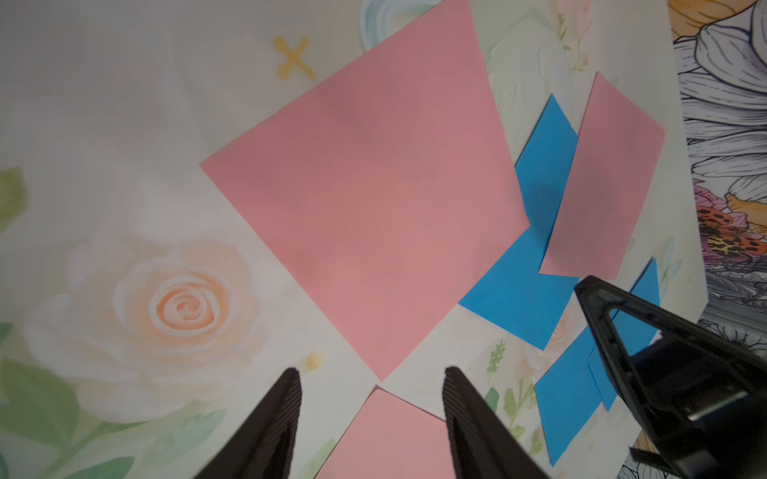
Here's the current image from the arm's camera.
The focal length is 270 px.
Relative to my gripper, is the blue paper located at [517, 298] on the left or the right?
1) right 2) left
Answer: 1)
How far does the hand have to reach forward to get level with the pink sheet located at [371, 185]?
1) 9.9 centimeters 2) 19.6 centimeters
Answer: 1)
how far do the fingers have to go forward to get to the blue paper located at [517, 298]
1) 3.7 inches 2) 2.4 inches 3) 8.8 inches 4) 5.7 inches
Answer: 4)
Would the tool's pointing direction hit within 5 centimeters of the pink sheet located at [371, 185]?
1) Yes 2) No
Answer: 1)
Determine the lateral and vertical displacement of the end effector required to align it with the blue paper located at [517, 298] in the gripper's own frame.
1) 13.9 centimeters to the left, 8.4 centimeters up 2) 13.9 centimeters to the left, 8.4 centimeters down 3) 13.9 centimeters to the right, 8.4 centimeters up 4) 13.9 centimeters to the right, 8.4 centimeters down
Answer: 4)
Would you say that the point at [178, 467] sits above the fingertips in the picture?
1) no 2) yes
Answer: 1)
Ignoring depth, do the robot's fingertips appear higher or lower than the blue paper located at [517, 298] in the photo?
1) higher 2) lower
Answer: 2)
